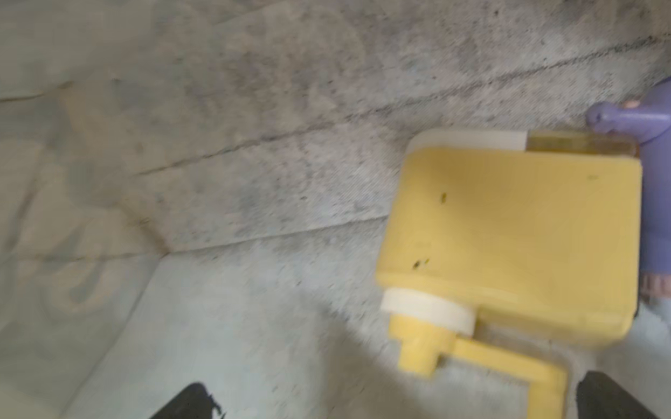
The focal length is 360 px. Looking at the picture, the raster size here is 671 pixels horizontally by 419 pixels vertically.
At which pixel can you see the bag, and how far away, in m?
(276, 51), 0.189 m

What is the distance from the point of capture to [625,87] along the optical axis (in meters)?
0.169

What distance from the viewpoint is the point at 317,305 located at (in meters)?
0.172

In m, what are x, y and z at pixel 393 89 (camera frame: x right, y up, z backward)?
(0.031, 0.060, -0.188)

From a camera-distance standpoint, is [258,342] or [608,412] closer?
[608,412]

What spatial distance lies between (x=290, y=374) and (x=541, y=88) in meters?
0.174

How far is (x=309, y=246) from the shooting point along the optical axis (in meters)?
0.194

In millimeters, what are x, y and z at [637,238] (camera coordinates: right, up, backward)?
(99, -9, -114)

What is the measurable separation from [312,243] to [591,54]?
0.164m

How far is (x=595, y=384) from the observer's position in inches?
3.19

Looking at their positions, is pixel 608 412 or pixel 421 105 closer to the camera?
pixel 608 412

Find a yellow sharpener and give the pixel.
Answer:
(510, 235)

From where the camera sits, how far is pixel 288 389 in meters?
0.152

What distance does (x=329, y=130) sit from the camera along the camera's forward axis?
201 mm

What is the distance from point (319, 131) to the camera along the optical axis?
0.664ft

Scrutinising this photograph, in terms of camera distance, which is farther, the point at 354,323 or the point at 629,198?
the point at 354,323

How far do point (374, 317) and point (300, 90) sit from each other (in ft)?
0.377

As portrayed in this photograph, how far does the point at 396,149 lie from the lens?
0.200 metres

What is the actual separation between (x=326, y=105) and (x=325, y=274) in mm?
84
